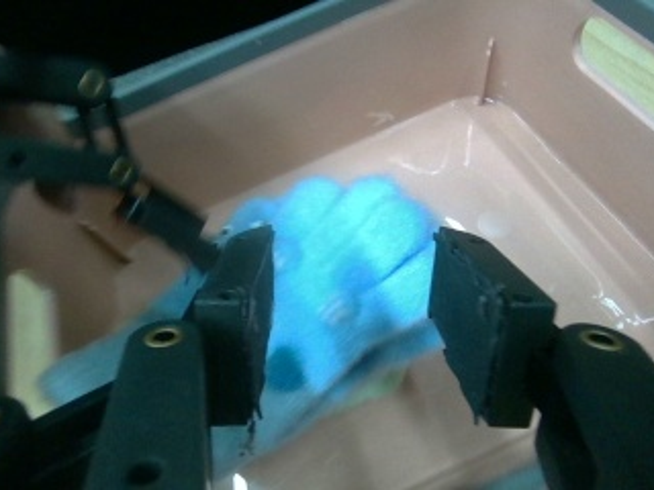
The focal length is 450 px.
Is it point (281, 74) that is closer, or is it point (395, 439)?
point (395, 439)

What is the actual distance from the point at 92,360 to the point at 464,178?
19.5 centimetres

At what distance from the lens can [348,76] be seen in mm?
226

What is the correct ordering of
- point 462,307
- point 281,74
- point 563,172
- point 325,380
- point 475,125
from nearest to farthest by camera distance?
point 462,307, point 325,380, point 281,74, point 563,172, point 475,125

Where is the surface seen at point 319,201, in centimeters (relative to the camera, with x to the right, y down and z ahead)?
(-0.3, -1.7, 16.9)

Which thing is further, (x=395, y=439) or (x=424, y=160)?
(x=424, y=160)

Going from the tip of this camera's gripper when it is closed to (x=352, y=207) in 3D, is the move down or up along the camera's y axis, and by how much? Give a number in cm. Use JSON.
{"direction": "up", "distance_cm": 2.0}

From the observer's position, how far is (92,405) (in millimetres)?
64

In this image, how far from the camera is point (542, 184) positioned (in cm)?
23.1

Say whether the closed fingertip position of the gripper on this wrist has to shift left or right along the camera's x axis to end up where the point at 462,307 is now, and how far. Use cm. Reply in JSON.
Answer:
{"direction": "right", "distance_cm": 2.2}

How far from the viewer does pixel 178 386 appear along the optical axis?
58 millimetres

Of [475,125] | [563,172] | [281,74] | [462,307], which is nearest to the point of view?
[462,307]

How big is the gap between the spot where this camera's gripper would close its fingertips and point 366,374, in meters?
0.051

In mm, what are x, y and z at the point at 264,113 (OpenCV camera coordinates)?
(-32, -67, 224)

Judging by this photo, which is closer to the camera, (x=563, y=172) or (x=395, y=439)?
(x=395, y=439)

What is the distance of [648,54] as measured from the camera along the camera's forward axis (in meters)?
0.169

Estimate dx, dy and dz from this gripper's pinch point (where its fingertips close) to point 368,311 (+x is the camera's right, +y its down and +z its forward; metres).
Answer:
(0.009, 0.015, 0.030)

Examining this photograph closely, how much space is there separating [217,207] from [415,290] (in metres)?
0.151

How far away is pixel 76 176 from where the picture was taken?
0.366ft

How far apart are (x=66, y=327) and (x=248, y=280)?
15.0cm

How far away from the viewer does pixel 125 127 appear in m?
0.200

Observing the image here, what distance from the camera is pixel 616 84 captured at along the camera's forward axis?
19.3 cm

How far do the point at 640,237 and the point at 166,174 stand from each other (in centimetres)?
23.0

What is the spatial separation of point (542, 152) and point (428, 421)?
0.501 ft

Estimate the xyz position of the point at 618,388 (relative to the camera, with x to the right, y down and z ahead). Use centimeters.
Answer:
(3.9, 1.9, 6.0)

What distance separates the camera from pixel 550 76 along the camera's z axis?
8.61 inches

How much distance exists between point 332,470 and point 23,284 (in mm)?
148
